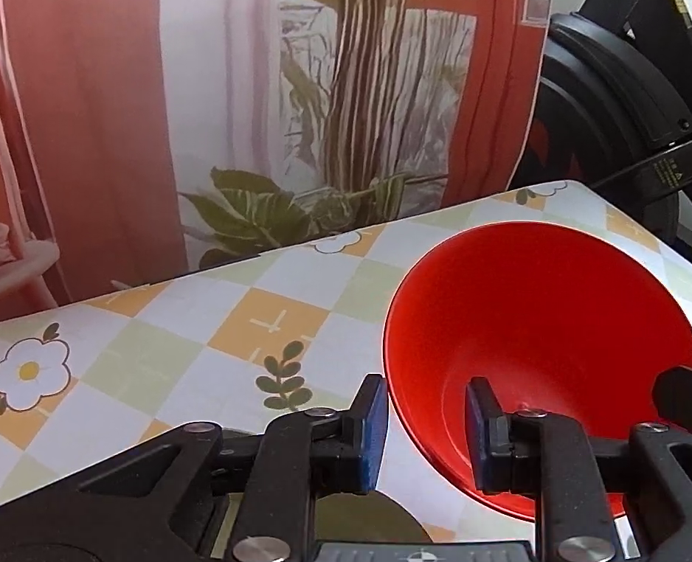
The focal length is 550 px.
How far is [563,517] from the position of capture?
64mm

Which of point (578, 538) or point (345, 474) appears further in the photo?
point (345, 474)

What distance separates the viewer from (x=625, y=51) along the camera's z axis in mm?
541

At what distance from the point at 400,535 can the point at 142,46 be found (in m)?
0.344

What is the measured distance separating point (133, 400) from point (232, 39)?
0.863 ft

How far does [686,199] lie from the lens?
0.594 metres

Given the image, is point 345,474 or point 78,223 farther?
point 78,223

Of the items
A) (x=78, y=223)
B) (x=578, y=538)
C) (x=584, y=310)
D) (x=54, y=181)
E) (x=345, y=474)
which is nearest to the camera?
(x=578, y=538)

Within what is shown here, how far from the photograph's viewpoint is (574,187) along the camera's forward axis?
0.462 m

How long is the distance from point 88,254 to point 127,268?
0.040 metres

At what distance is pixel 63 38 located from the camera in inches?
12.11

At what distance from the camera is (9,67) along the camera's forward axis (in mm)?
298

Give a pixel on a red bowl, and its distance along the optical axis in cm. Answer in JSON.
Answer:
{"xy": [545, 341], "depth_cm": 20.1}

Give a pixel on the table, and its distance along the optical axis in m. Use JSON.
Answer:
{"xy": [175, 341], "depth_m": 0.322}

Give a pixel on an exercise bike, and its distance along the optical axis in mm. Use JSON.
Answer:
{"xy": [677, 53], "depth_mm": 498}

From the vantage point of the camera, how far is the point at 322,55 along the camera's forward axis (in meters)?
0.424

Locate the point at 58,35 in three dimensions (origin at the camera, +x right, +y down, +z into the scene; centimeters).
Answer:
(-19.6, -15.7, 30.4)

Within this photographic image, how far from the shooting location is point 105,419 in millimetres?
279

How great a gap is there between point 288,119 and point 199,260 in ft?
0.500

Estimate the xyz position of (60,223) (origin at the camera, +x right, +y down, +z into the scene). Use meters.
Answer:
(-0.237, -0.044, 0.411)
